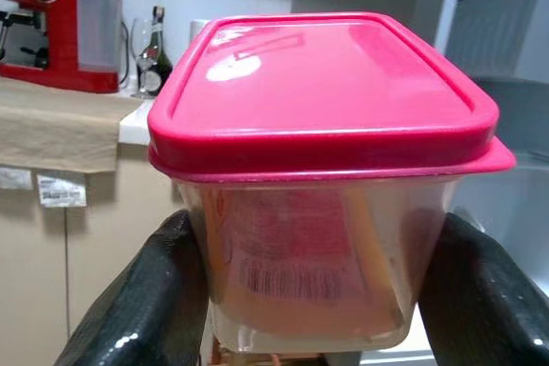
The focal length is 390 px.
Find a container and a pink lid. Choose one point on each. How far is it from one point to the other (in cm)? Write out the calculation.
Container: pixel (315, 136), depth ≈ 6.2 cm
Pink lid: pixel (303, 96), depth ≈ 7.6 cm
Offset across the image ≈ 1.0 cm
Depth offset = 7.6 - 6.2 = 1.4 cm
Straight-line distance = √(offset across the image² + depth offset²) = √(1.0² + 1.4²) = 1.7 cm
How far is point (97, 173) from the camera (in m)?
0.687
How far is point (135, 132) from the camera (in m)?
0.667
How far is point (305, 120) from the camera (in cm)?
6.6
